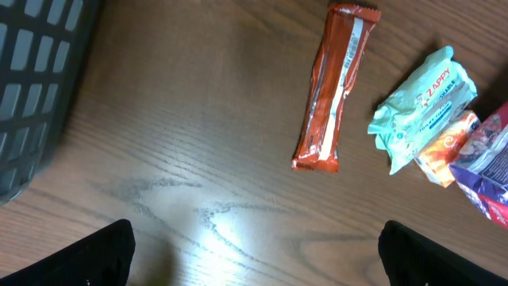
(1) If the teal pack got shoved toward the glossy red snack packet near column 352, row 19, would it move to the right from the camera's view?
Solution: No.
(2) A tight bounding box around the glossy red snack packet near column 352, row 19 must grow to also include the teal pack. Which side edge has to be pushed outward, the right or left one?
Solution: Right.
